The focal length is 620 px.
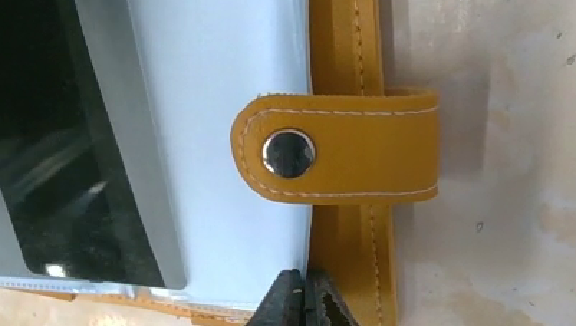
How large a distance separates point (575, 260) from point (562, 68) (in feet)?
0.135

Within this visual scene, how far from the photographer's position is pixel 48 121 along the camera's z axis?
0.521 ft

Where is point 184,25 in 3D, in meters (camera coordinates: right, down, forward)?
(-0.022, -0.030, 0.138)

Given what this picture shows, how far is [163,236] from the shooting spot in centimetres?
16.0

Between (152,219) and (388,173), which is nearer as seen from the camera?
(388,173)

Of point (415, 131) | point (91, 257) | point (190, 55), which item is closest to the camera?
point (415, 131)

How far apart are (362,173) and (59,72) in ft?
0.262

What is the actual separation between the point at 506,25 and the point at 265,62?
5.0 cm

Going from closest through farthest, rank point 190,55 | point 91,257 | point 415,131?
point 415,131 → point 190,55 → point 91,257

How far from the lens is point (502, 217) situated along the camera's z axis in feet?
0.432

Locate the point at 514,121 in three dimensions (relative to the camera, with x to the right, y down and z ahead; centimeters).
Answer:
(4.6, -0.8, 12.5)

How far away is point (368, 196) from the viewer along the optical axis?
4.77 inches

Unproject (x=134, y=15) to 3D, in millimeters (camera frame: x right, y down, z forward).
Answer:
(-34, -33, 142)

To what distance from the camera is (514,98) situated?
0.123 m

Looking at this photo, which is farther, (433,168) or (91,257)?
(91,257)

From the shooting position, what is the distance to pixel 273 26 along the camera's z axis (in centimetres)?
13.1

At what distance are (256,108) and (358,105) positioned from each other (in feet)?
0.063

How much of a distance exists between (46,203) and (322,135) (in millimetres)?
88

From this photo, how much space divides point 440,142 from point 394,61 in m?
0.020

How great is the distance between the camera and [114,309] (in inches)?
7.52

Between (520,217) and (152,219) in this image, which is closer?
(520,217)

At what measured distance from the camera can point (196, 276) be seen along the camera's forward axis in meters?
0.161

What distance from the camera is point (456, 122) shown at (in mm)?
130
